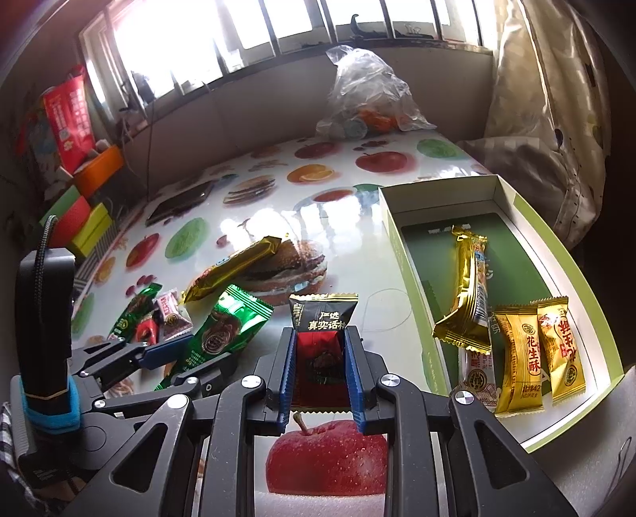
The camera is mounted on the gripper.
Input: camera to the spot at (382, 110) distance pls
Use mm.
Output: 379 millimetres
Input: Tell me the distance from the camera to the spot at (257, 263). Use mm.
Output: 252 millimetres
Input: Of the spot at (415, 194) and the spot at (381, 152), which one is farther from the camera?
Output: the spot at (381, 152)
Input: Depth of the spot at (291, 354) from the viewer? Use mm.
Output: 100 millimetres
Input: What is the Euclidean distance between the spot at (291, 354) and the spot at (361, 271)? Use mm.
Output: 129 millimetres
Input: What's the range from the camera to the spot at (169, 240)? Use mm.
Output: 350 millimetres
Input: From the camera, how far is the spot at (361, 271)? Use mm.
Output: 213 millimetres
